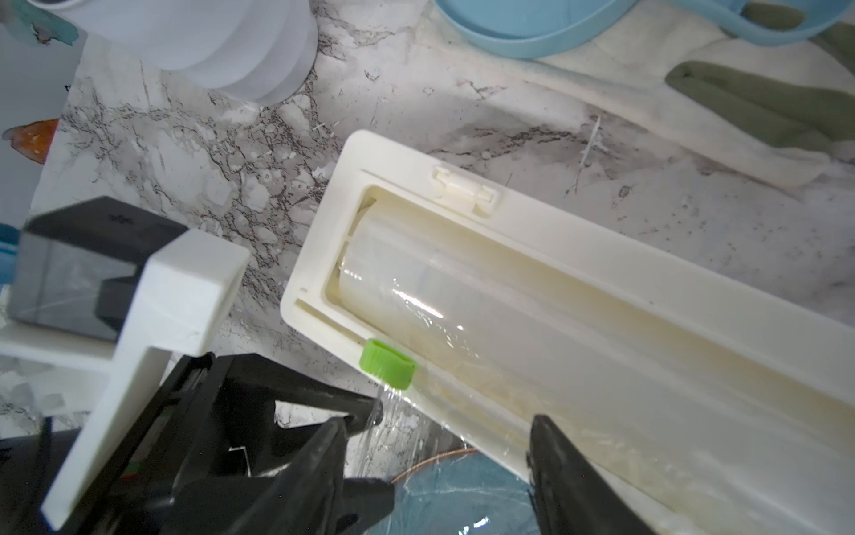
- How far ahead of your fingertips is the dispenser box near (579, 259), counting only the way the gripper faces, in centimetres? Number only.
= 3.7
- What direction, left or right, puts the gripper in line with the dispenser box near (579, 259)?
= right
